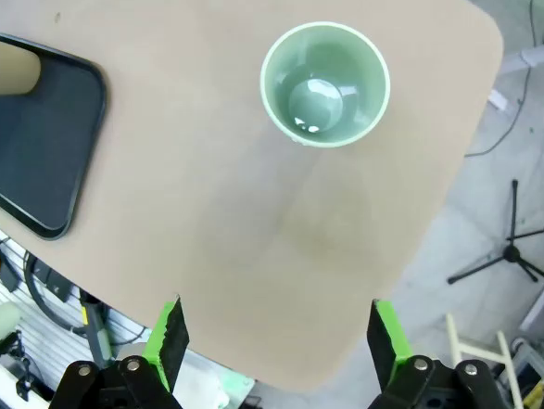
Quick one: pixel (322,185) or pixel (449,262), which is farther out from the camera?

pixel (449,262)

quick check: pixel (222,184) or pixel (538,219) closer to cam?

pixel (222,184)

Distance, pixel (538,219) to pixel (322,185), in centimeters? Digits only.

140.2

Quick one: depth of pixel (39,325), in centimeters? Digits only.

64.8

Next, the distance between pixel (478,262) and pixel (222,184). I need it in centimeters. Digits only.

130.1

